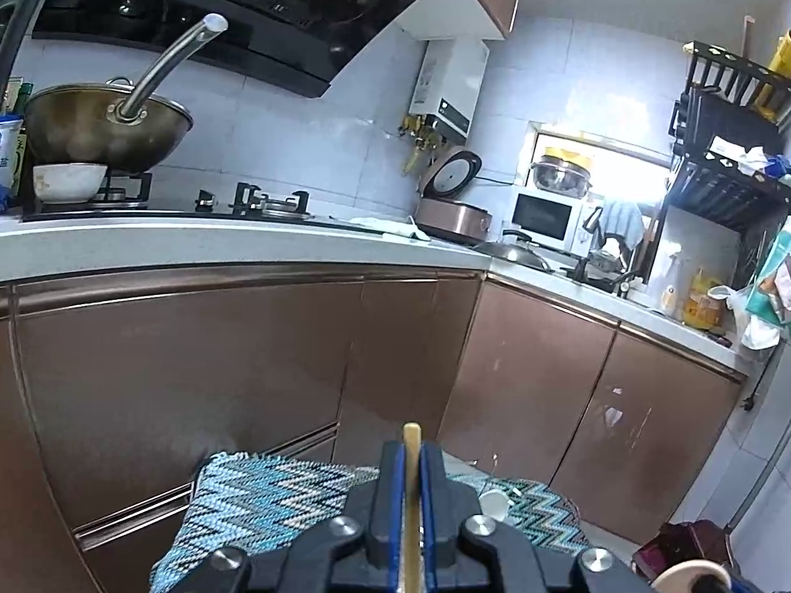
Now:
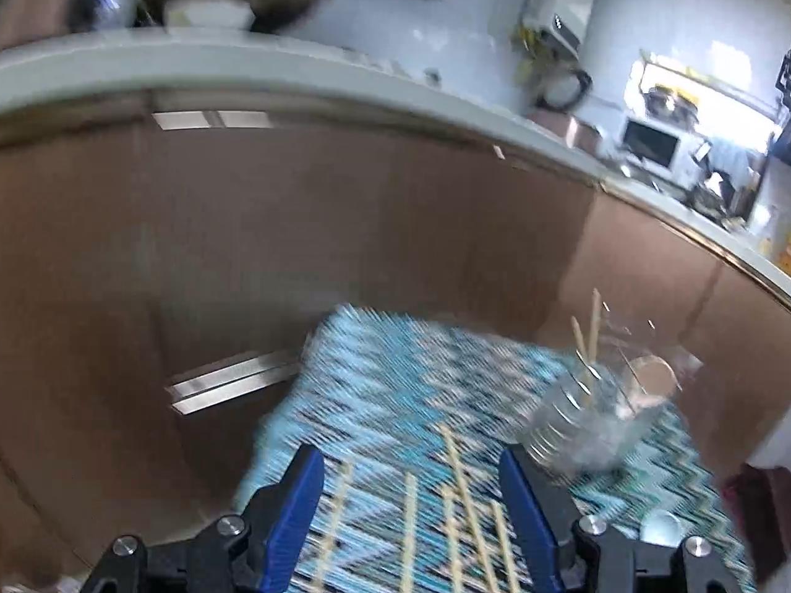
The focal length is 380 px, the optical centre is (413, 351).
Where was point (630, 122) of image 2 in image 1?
[521, 197]
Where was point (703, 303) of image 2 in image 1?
[601, 373]
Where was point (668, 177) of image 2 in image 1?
[561, 248]
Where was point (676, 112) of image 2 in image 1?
[568, 180]
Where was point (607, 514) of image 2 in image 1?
out of view
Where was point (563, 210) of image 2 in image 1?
[445, 309]
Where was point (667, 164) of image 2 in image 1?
[560, 234]
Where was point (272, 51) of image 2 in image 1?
[107, 229]
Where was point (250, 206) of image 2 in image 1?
[111, 376]
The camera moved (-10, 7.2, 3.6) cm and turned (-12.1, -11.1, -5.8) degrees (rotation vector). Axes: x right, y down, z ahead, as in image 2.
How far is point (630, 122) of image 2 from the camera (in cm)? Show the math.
Same point in image 1: (521, 197)
Lens distortion: too large to triangulate
Depth ≈ 123.7 cm
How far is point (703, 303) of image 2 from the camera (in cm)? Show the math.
Same point in image 1: (601, 373)
Lens distortion: too large to triangulate
Depth ≈ 86.9 cm
